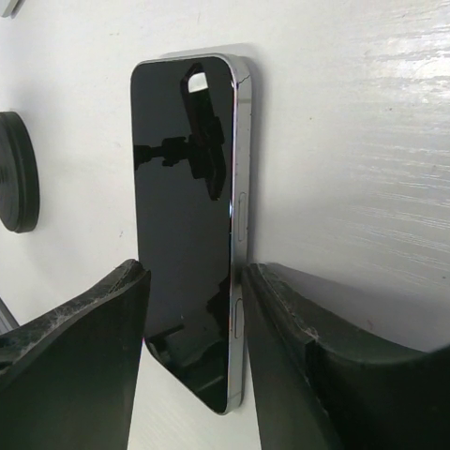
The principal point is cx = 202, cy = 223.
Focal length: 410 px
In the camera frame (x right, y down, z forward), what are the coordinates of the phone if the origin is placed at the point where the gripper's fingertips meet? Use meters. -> (-0.001, -0.068, 0.002)
